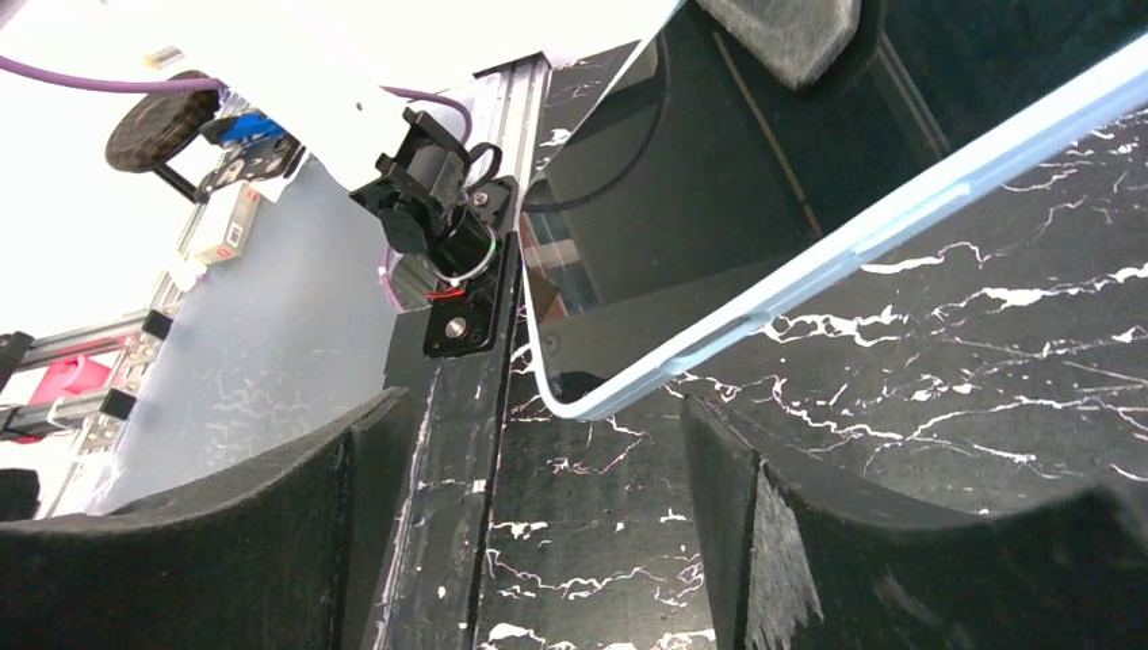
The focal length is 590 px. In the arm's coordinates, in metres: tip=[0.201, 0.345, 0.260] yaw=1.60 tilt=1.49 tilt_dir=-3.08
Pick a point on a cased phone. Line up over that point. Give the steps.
Cased phone: pixel (704, 217)
Spot straight below the gripper: (544, 400)
Error right in the picture ~ 0.051 m
Error up in the picture ~ 0.011 m
Picture right, in the arm's axes = (cos(yaw), sin(yaw)) = (cos(1.60), sin(1.60)) = (-0.029, 1.000)
Picture up, in the arm's axes = (-sin(yaw), cos(yaw)) = (-1.000, -0.029)
Move = error right * picture right + error up * picture up = 0.051 * (-0.029, 1.000) + 0.011 * (-1.000, -0.029) = (-0.012, 0.051) m
New position = tip + move = (0.201, 0.345) + (-0.012, 0.051) = (0.189, 0.396) m
Length of the move = sqrt((-0.012)**2 + 0.051**2) = 0.052 m
Already lined up (within 0.02 m)? 0.052 >= 0.02, so no
